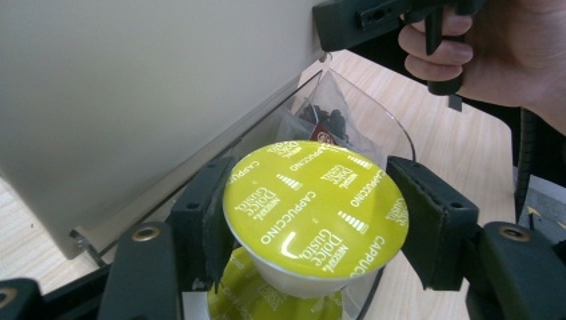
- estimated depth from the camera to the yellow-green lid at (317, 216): 2.7 inches
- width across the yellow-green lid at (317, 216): 1.9 inches
